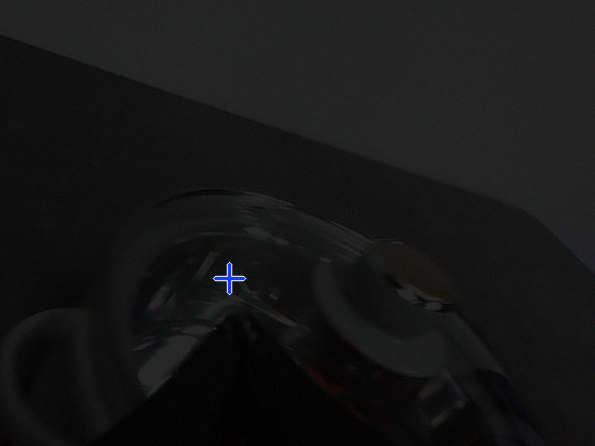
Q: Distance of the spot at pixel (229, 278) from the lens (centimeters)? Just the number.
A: 37.3
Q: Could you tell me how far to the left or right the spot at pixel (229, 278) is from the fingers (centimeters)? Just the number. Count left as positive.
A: 0.6
